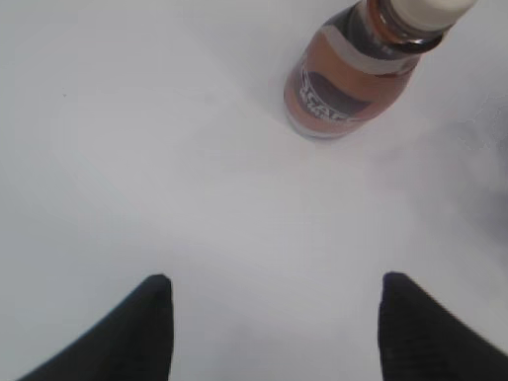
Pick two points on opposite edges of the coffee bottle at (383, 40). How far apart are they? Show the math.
Physical span: about 4.2 cm
Edges: (345, 8), (415, 66)
Span in pixels = sqrt((415 - 345)^2 + (66 - 8)^2) = 91 px
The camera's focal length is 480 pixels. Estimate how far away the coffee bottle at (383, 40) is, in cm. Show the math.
Depth = focal length * physical span / span in pixels = 480 * 4.2 / 91 = 22.2 cm
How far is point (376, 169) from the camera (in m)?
0.330
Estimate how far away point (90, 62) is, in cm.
30.5
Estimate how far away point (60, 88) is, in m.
0.299
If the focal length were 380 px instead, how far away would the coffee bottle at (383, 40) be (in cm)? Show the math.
Depth = focal length * physical span / span in pixels = 380 * 4.2 / 91 = 17.5 cm
